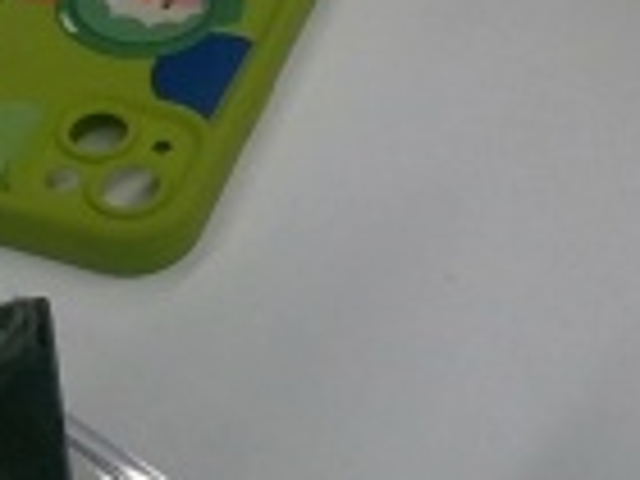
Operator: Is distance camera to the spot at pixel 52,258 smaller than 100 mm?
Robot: No
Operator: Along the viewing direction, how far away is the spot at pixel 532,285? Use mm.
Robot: Around 224 mm
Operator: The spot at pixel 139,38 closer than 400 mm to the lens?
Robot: Yes
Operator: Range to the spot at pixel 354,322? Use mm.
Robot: Around 216 mm
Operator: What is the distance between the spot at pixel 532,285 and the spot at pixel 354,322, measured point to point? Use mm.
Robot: Around 42 mm
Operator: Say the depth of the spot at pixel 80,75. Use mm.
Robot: Around 245 mm
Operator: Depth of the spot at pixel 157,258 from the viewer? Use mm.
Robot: Around 220 mm
